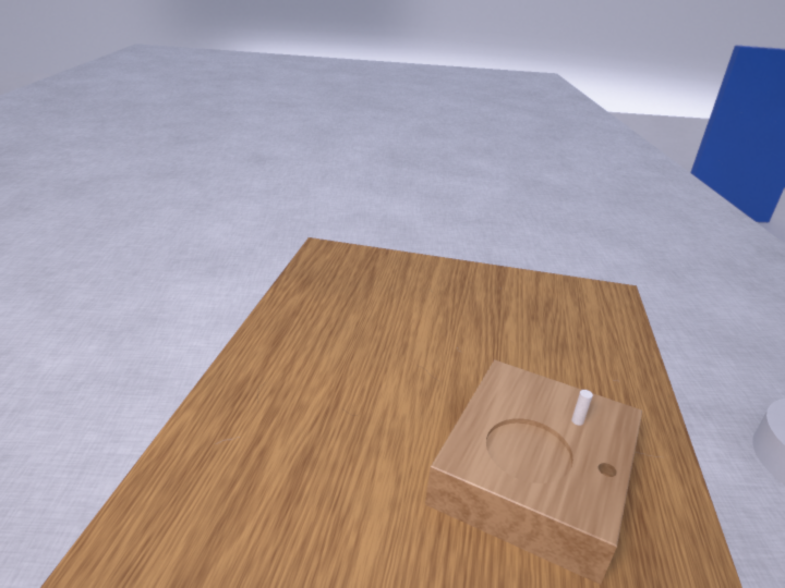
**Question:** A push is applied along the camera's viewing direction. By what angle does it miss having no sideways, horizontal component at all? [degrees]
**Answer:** 59 degrees

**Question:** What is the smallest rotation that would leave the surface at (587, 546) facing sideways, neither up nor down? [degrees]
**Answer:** 0 degrees

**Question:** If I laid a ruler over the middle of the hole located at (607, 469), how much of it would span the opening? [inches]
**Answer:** 0.3 inches

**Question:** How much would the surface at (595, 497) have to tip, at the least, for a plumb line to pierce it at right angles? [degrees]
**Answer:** 0 degrees

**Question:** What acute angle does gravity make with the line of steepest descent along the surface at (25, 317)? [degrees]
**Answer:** 90 degrees

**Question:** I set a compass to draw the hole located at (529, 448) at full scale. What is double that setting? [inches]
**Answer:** 1.6 inches

